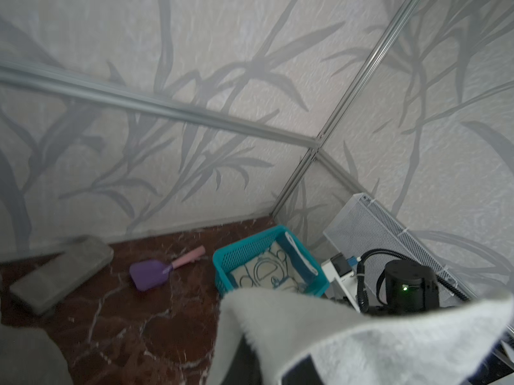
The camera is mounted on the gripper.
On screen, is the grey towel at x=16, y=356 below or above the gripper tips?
below
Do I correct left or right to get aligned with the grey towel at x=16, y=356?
left
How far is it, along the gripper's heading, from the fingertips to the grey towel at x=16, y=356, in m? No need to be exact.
0.10m
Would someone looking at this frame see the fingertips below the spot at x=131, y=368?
no
